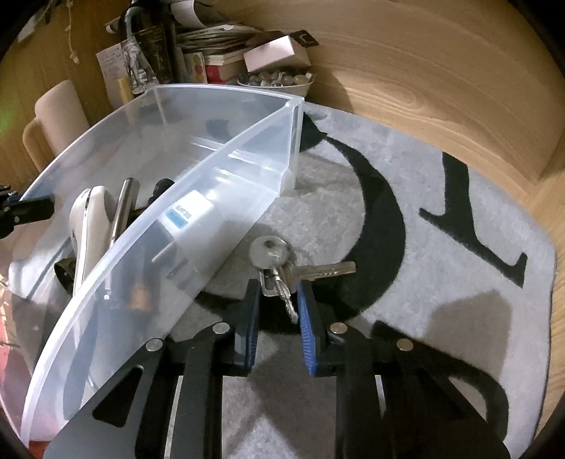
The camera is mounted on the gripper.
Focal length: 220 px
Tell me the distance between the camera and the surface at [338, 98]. 11.2 inches.
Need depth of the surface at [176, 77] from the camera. 8.8 inches.
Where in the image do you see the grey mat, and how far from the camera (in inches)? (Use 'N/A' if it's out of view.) [441, 247], 5.5 inches
